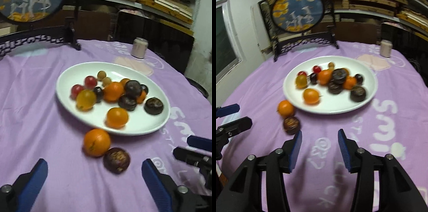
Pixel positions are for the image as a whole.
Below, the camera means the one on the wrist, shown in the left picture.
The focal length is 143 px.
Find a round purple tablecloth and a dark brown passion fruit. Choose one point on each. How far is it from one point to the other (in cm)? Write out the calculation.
Round purple tablecloth: pixel (0, 113), depth ≈ 24.3 cm
Dark brown passion fruit: pixel (116, 160), depth ≈ 19.9 cm
Gap in the image plane ≈ 23.1 cm
Depth gap = 24.3 - 19.9 = 4.4 cm
Straight-line distance = sqrt(gap in the image plane^2 + depth gap^2) = sqrt(23.1^2 + 4.4^2) = 23.5 cm
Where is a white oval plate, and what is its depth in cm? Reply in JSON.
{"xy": [161, 123], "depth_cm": 25.0}
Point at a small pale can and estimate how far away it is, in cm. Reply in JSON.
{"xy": [138, 47], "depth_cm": 54.9}
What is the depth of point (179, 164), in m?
0.226
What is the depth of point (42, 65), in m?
0.407
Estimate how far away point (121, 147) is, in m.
0.238
